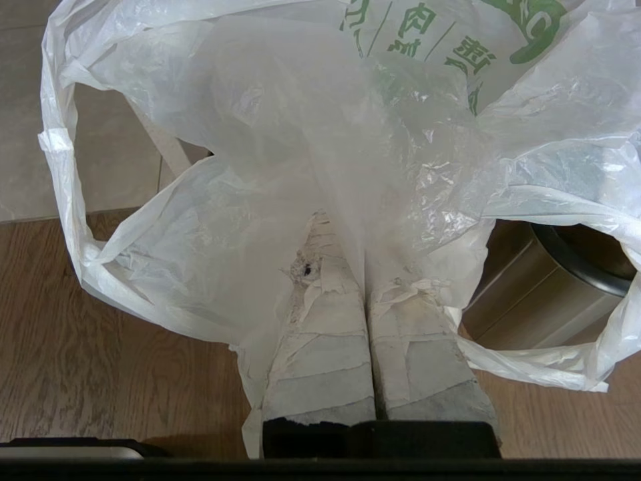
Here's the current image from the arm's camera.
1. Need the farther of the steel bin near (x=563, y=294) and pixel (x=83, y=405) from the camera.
Pixel (x=83, y=405).
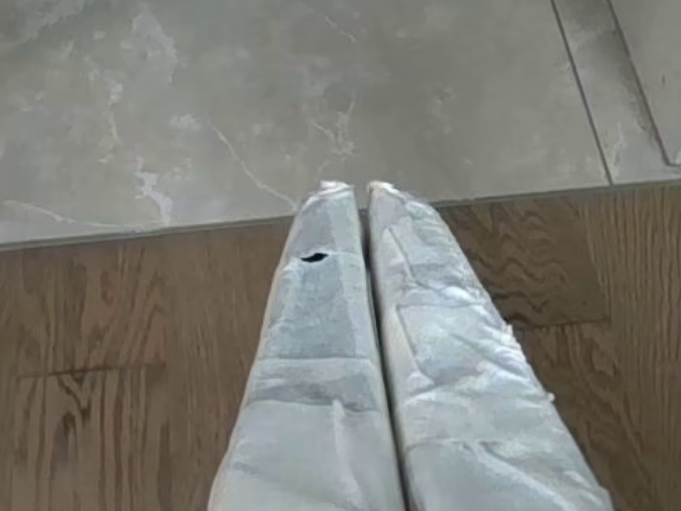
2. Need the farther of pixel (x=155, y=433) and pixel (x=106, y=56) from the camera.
Pixel (x=106, y=56).
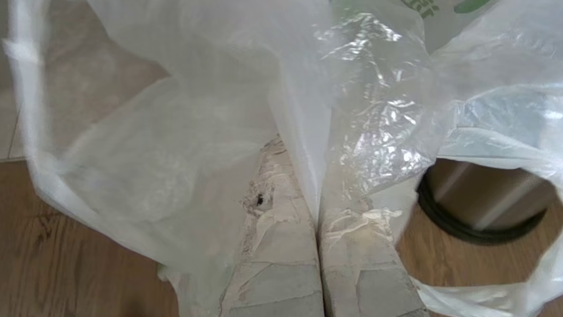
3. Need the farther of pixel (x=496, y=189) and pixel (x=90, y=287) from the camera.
Pixel (x=90, y=287).
